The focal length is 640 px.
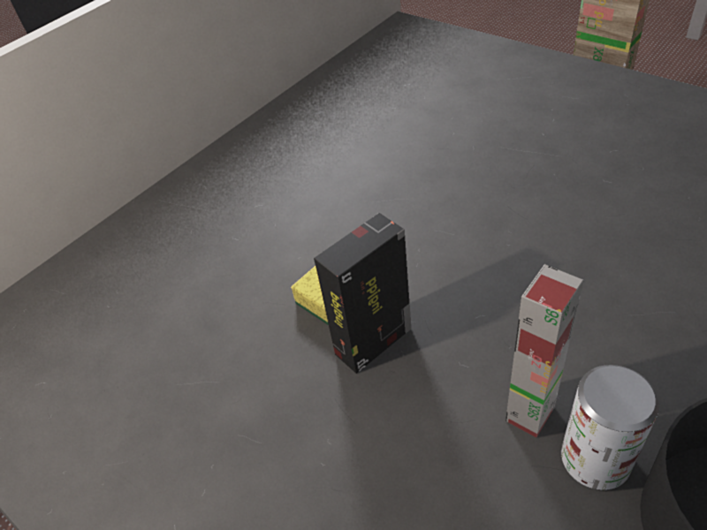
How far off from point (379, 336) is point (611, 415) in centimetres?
27.3

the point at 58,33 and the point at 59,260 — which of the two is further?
the point at 59,260

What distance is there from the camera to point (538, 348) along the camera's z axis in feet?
1.827

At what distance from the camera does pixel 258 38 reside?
107.5 cm

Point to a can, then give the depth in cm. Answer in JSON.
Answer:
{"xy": [608, 426], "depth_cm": 53.1}

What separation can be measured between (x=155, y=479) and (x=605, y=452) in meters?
0.450

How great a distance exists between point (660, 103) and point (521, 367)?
65.5 cm

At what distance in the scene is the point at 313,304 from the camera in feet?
2.555

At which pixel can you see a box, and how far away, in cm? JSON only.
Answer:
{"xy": [542, 347], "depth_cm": 55.3}

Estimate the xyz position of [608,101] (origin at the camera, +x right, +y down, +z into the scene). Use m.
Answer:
(0.419, -0.270, 1.046)

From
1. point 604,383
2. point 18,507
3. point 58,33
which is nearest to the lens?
point 604,383

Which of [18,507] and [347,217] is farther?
[347,217]

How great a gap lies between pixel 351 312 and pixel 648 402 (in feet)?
0.944

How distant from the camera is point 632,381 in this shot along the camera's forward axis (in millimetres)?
554

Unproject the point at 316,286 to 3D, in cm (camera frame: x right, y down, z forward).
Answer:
(-4.6, 2.7, 79.0)

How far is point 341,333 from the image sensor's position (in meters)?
0.696

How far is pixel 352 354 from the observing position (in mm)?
708

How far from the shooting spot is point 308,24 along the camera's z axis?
1155 mm

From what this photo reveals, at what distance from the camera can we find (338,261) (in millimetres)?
627
